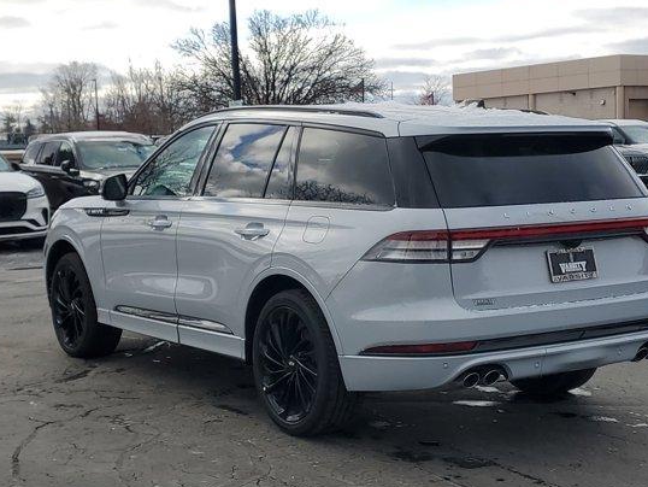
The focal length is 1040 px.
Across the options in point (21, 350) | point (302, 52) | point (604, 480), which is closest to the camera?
point (604, 480)

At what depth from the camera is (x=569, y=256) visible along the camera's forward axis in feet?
16.8

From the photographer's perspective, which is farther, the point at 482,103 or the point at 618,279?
the point at 482,103

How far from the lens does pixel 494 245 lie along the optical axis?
16.1 ft

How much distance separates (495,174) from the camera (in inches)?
202

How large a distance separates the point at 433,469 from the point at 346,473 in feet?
1.38

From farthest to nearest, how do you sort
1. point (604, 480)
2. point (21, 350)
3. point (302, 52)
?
point (302, 52), point (21, 350), point (604, 480)

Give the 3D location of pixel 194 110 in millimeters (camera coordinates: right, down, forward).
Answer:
(-5412, -5565, 43490)

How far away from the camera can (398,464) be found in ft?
16.7

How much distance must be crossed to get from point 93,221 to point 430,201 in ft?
10.6

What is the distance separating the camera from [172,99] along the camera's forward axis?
162 ft

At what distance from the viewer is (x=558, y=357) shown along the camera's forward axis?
505 cm

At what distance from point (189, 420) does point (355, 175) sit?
5.84 ft

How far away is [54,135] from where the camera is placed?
19.1m

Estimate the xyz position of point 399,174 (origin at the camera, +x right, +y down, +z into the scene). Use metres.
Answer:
(0.36, -0.34, 5.03)

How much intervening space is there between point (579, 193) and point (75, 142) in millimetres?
14168

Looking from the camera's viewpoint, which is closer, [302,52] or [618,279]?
[618,279]

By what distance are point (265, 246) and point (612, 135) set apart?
1964 millimetres

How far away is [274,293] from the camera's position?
5.68m

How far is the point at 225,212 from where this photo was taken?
19.6 feet

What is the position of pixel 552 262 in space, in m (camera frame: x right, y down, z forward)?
(1.11, 0.09, 5.05)

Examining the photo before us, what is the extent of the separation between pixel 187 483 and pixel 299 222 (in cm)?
144
